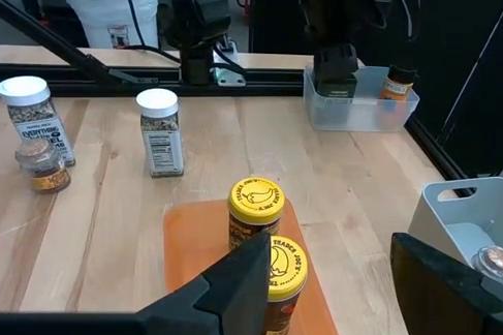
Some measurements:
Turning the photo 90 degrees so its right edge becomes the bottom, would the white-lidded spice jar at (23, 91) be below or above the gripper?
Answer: above
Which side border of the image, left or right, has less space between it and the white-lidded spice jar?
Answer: left
